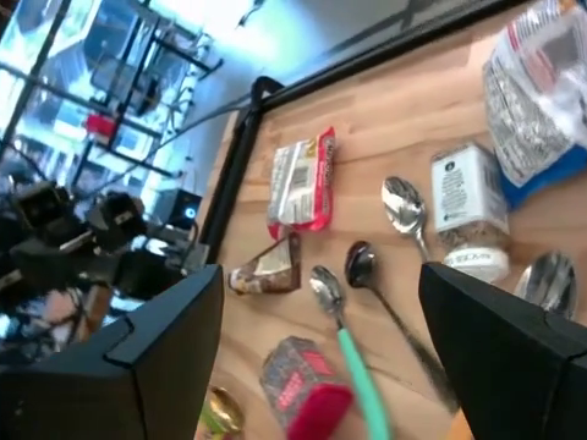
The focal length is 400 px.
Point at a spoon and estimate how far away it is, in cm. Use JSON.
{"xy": [361, 257], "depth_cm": 41.0}
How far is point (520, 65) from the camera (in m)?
0.285
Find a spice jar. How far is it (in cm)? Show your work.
Pixel: (470, 203)
Edge pixels: (434, 215), (507, 210)
Size in pixels = sqrt((507 - 434)**2 + (215 - 210)**2) = 73 px
Actual size ~ 5.2 cm
Depth = focal length * actual size / size in pixels = 400 * 5.2 / 73 = 28.5 cm
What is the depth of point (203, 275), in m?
0.097
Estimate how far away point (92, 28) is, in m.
4.135
